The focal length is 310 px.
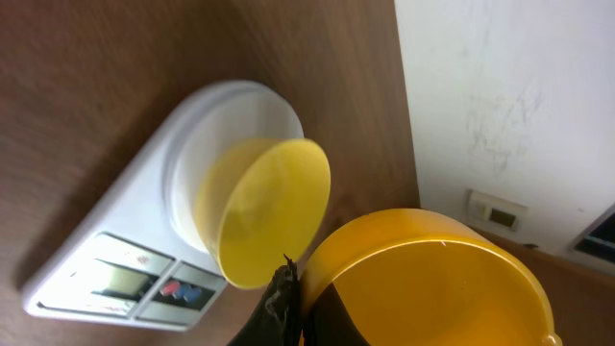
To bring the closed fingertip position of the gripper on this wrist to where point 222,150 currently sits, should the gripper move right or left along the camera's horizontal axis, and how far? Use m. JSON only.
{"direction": "left", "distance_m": 0.062}

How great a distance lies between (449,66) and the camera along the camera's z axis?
485mm

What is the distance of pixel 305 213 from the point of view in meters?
0.287

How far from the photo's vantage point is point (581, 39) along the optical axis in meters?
0.355

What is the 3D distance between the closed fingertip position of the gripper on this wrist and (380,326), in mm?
31

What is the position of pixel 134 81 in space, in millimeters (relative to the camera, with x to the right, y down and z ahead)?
(-114, -60, 203)

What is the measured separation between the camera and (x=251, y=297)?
391 millimetres

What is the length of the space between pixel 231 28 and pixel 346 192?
1.093 ft

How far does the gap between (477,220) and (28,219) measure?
3.099 ft

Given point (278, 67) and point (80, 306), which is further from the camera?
point (278, 67)

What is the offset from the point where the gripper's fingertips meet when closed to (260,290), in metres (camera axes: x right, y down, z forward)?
(-0.060, 0.118, 0.308)

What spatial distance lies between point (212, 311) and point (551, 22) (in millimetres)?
504

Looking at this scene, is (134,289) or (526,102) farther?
(526,102)

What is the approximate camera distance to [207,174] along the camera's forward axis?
218 millimetres

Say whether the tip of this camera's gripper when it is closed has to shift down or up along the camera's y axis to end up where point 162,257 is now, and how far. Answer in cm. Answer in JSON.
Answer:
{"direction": "down", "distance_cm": 3.0}

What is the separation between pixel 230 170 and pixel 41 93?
0.356ft

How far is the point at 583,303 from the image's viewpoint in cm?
77.6

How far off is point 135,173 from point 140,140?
29 millimetres

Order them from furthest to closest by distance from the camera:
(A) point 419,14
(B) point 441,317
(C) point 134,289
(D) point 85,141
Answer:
(A) point 419,14
(C) point 134,289
(D) point 85,141
(B) point 441,317

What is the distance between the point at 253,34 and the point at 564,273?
3.223ft

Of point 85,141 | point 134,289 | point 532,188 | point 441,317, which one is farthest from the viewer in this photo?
point 532,188

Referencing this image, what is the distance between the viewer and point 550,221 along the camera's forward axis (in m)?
0.692

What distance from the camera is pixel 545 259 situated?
2.742 ft

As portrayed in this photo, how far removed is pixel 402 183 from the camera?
75.2cm

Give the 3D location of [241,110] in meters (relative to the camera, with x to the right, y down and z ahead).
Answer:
(-0.050, -0.048, 0.234)

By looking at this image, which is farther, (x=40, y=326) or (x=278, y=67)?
(x=278, y=67)

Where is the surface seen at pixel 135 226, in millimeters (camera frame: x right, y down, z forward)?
(-117, 36, 211)
